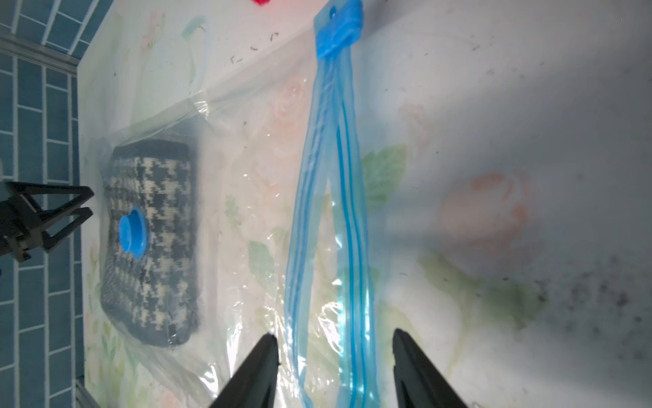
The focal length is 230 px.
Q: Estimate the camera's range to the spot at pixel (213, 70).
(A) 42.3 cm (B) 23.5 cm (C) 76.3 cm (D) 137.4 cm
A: B
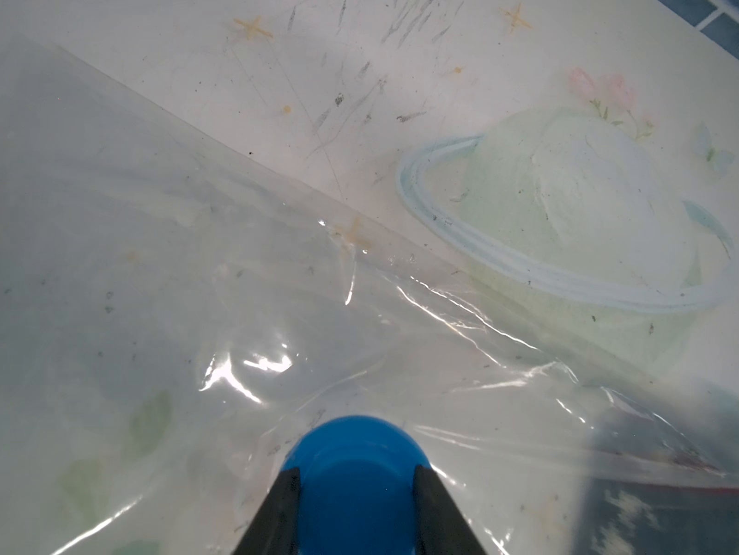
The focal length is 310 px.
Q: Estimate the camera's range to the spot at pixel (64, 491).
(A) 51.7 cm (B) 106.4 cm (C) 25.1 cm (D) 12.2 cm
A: D
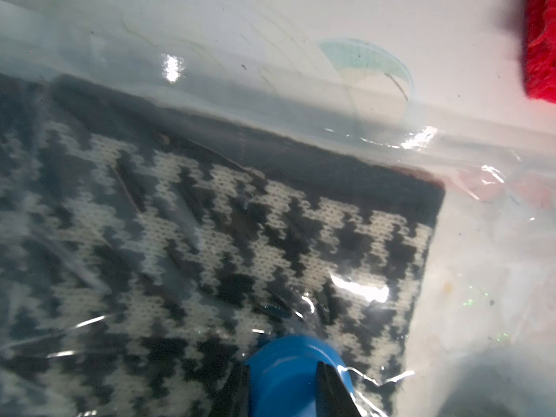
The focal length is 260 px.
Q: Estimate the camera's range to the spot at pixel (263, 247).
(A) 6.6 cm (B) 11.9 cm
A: B
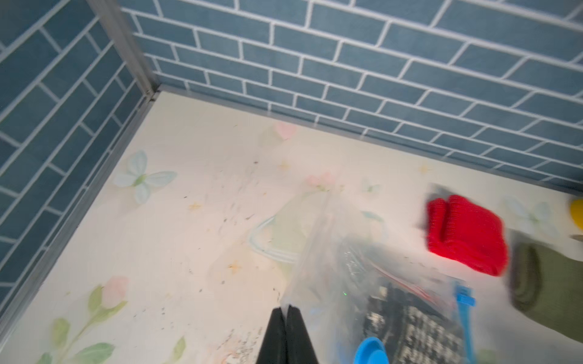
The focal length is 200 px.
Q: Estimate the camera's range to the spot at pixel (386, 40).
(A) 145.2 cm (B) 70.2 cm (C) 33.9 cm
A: C
